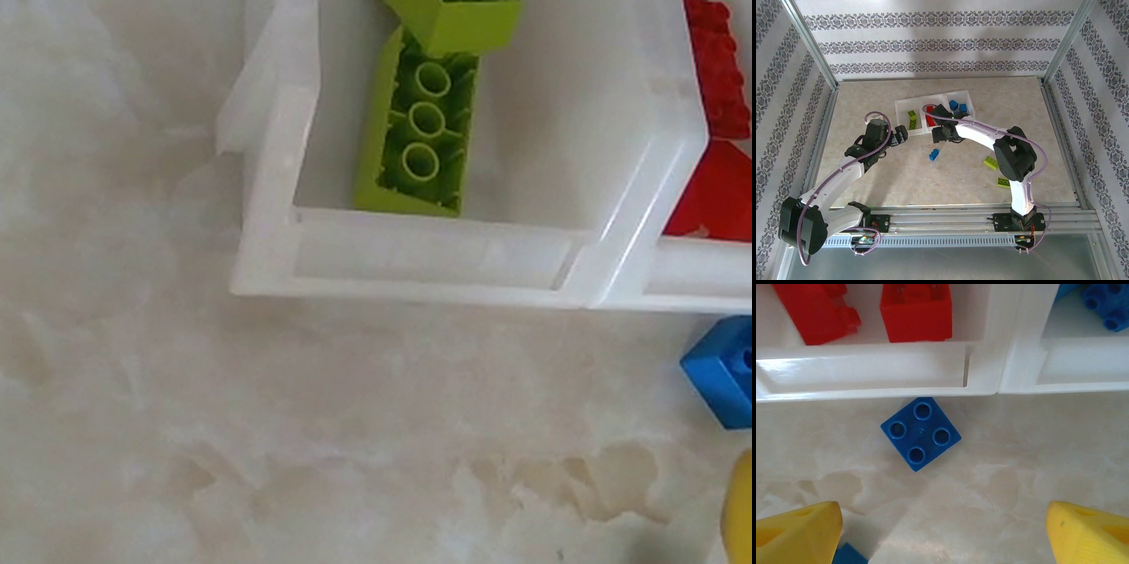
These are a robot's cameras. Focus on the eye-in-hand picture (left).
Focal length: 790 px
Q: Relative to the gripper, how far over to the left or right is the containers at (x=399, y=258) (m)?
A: 0.020m to the right
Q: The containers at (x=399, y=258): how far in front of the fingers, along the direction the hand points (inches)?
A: Roughly 5.1in
